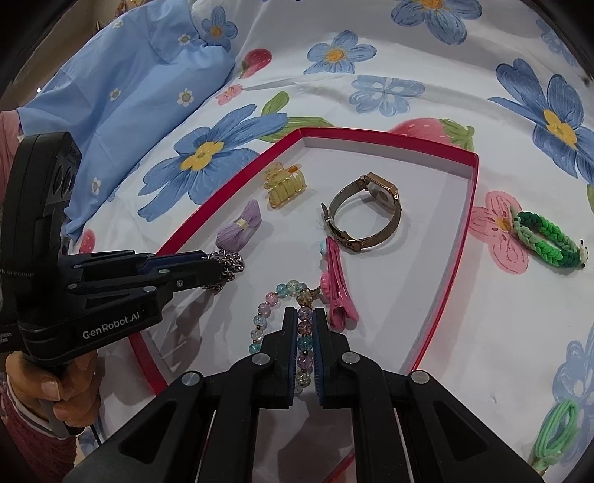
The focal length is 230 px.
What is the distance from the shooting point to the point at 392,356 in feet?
0.36

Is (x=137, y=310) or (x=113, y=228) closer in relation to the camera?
(x=137, y=310)

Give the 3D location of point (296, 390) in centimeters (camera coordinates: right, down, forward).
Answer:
(-0.3, 7.5, 11.2)

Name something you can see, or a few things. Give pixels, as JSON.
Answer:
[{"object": "beaded bracelet", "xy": [277, 297]}]

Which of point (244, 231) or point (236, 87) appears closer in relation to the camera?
point (244, 231)

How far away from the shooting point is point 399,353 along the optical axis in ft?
0.36

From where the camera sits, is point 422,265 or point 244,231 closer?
point 422,265

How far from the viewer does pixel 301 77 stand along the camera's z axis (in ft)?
1.09

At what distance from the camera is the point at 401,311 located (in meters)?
0.12

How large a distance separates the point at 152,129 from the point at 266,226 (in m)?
0.49

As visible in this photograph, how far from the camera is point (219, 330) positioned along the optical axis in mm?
150

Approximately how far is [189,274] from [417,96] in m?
0.35

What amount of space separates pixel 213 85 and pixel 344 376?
685 mm

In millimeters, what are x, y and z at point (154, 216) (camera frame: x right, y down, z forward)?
(-201, -53, 265)

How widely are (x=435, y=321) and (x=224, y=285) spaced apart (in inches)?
5.86

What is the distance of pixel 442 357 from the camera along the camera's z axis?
100mm

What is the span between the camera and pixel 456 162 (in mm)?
163

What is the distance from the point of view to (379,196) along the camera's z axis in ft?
0.56
